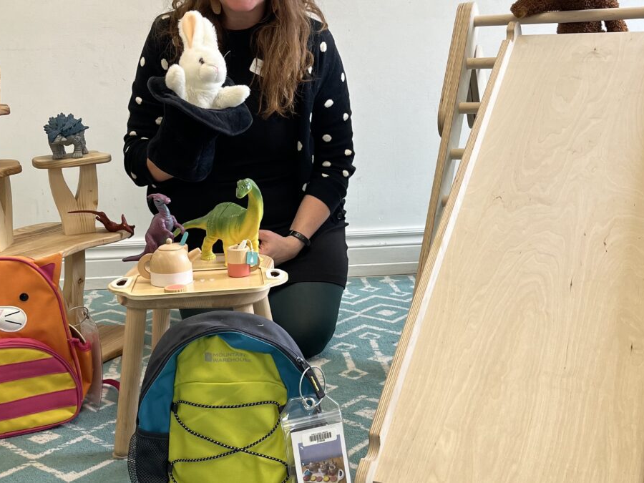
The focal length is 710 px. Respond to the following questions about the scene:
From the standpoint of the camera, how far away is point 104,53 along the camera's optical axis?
2.08 metres

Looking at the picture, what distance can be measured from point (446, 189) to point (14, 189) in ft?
4.41

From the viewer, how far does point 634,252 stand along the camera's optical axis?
1.06m

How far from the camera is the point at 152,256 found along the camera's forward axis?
45.1 inches

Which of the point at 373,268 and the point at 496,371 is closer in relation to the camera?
the point at 496,371

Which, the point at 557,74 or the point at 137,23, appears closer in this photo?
the point at 557,74

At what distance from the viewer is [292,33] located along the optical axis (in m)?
1.47

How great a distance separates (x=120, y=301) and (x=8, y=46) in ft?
4.17

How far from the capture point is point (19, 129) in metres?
2.09

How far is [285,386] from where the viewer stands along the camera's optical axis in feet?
3.29

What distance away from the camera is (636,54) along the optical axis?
131 centimetres

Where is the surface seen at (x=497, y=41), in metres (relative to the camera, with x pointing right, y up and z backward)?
(0.55, 0.62, -2.22)

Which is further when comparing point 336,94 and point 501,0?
point 501,0

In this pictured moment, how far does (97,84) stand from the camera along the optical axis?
6.87ft

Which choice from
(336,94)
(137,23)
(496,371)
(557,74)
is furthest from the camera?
(137,23)

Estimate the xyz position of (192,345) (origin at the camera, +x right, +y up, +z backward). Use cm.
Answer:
(-18, -15, -100)

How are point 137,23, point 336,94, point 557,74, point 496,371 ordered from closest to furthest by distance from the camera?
1. point 496,371
2. point 557,74
3. point 336,94
4. point 137,23

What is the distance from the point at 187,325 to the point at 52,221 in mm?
1335

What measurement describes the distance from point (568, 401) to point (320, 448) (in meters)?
0.34

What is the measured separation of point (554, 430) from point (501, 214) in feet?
1.23

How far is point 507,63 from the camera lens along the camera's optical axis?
4.51 feet

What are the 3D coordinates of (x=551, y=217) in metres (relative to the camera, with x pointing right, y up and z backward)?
(0.37, 0.04, -1.14)

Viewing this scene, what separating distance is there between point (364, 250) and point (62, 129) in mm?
1061
